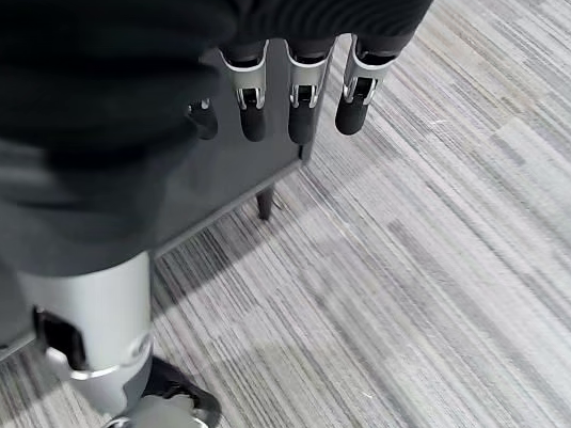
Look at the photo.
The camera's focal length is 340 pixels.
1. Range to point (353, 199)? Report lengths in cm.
67.6 centimeters
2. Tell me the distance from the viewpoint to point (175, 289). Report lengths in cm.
59.0 centimeters
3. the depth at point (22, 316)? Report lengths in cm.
31.4 centimeters
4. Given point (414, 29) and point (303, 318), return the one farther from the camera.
point (303, 318)
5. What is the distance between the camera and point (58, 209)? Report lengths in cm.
6.0 centimeters
